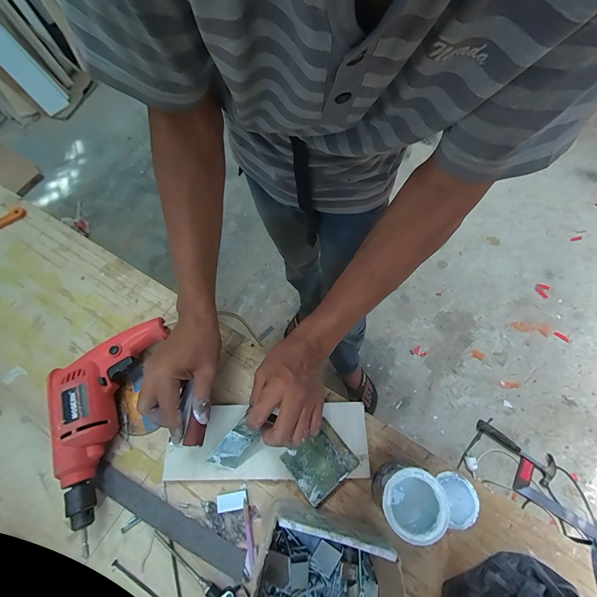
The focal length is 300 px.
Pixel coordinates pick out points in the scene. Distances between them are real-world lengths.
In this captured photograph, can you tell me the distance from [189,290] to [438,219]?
0.295 m

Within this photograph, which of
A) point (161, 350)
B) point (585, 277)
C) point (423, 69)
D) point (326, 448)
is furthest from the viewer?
point (585, 277)

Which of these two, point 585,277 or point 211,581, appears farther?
point 585,277

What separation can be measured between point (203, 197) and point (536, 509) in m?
1.419

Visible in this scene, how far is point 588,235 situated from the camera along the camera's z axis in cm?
135.7

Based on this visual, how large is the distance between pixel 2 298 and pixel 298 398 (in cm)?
57.5

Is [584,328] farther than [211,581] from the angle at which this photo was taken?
Yes

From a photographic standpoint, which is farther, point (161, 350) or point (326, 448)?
point (326, 448)

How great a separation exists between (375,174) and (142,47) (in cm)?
35.5

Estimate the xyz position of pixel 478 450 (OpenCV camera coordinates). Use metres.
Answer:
(0.638, 0.535, 1.064)

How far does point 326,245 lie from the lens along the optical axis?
62.7 centimetres

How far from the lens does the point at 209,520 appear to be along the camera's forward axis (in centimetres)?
39.6

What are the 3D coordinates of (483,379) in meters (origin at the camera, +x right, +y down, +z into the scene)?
(0.718, 0.314, 1.171)

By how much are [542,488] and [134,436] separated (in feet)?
4.197

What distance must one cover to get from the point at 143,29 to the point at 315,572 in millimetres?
547

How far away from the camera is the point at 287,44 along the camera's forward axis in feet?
0.752

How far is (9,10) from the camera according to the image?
1760 mm

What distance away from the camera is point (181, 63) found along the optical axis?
0.254 meters

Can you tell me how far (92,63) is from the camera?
0.890ft

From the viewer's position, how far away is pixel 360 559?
1.152 feet

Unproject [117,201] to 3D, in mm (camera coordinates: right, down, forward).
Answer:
(-953, -508, 1584)

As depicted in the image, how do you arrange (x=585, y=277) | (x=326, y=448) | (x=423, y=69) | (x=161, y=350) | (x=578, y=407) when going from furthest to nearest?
1. (x=585, y=277)
2. (x=578, y=407)
3. (x=326, y=448)
4. (x=161, y=350)
5. (x=423, y=69)

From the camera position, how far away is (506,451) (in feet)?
3.490
